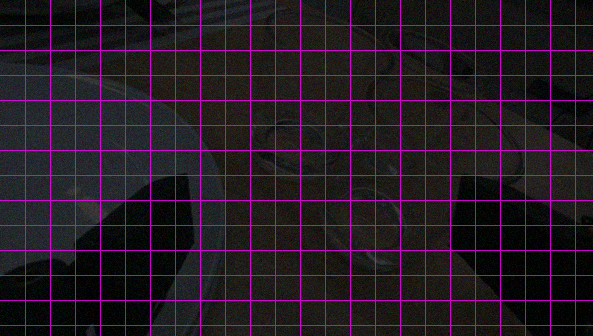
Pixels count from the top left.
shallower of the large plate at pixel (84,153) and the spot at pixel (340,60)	large plate at pixel (84,153)
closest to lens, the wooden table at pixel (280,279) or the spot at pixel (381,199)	spot at pixel (381,199)
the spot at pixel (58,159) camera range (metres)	0.162
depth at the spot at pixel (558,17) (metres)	1.044
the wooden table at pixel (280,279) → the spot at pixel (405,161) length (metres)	0.087
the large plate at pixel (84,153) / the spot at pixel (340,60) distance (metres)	0.166
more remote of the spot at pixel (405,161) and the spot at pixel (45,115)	spot at pixel (45,115)
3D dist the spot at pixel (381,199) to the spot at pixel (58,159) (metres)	0.169
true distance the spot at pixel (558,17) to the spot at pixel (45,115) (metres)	1.451
